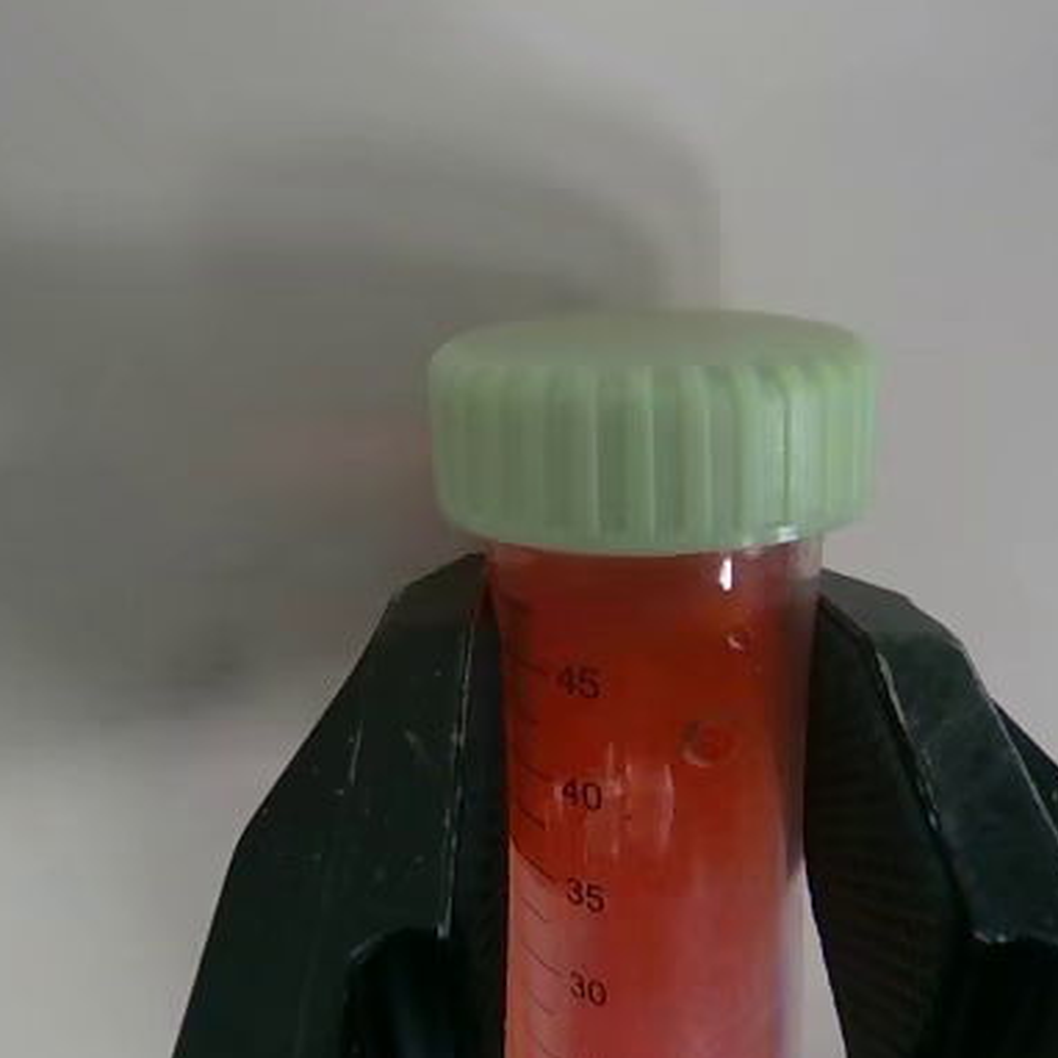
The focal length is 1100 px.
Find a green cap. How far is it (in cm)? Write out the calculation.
Location: (668, 430)
Opposite edges: (433, 432), (871, 432)
Size in pixels = 871 - 433 = 438 px
Physical size ~ 3.1 cm
Distance = focal length * physical size / size in pixels = 1100 * 3.1 / 438 = 7.8 cm
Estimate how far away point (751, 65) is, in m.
0.10
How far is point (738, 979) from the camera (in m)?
0.09
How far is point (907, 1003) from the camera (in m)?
0.07
